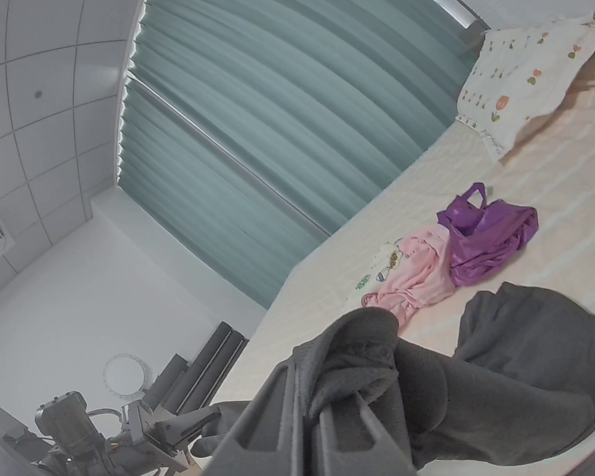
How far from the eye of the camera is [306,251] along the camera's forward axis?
223.4cm

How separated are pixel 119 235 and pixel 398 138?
3.223 meters

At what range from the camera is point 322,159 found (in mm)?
1656

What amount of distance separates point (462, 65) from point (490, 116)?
967mm

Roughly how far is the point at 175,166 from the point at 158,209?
0.825m

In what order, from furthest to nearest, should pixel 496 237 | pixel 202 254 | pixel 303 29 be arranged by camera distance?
1. pixel 202 254
2. pixel 303 29
3. pixel 496 237

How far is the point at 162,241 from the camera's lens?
2.817 m

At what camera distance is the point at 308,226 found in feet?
6.707

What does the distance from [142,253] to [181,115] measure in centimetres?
173.3

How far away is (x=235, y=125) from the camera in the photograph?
1731 mm

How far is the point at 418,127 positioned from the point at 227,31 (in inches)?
57.82

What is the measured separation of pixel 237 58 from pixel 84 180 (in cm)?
233.0

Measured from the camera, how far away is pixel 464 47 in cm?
94.5

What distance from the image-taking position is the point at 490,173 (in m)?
0.472

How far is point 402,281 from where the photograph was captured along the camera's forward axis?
41.4 cm

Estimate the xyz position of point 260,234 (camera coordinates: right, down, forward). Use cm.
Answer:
(-36.5, -3.8, 233.4)

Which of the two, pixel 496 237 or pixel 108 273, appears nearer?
pixel 496 237

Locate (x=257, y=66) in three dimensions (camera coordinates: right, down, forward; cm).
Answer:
(-27.5, -118.1, 140.6)

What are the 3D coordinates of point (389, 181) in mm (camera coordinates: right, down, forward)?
(640, -391, 1566)

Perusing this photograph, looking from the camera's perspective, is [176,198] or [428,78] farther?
[176,198]

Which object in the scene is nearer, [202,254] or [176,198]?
[176,198]

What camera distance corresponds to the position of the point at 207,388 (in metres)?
2.186

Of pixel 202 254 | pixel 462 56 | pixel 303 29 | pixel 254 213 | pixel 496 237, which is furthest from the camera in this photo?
pixel 202 254
